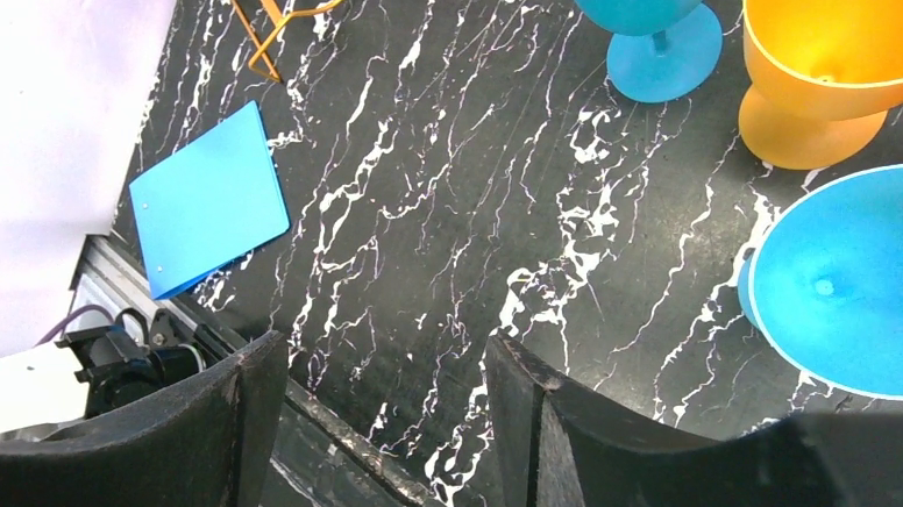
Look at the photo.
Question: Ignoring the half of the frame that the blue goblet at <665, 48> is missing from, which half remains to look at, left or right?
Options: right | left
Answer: right

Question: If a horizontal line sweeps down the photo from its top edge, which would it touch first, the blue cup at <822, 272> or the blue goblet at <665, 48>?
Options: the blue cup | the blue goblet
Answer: the blue goblet

